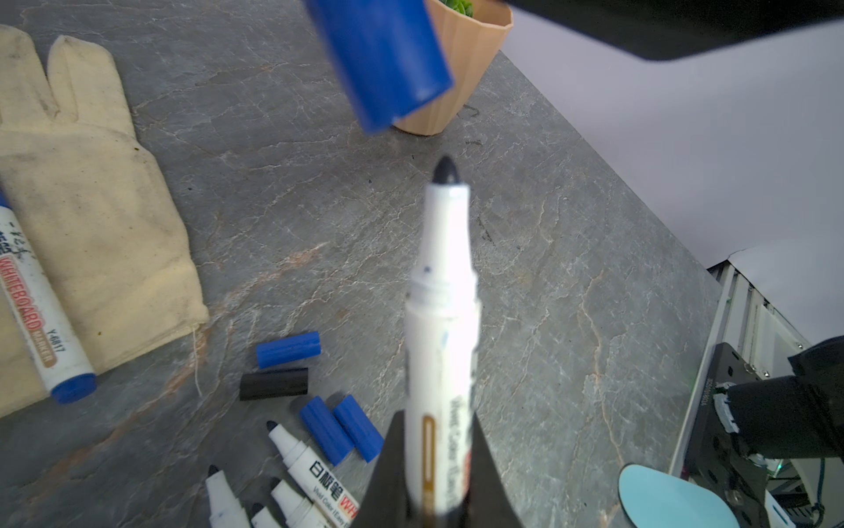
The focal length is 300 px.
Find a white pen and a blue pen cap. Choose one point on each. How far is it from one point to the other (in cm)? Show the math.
White pen: at (443, 305), depth ~ 4.8 cm
Blue pen cap: at (321, 422), depth ~ 16.2 cm
Gap in the image plane ~ 9.8 cm
Depth gap = 16.2 - 4.8 = 11.4 cm
Straight-line distance = sqrt(gap in the image plane**2 + depth gap**2) = sqrt(9.8**2 + 11.4**2) = 15.0 cm
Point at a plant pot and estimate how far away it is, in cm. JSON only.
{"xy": [470, 37], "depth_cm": 24.7}
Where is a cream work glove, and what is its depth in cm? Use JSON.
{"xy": [83, 184], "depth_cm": 17.6}
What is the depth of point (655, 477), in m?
0.234
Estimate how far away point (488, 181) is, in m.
0.351
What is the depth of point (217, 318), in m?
0.178
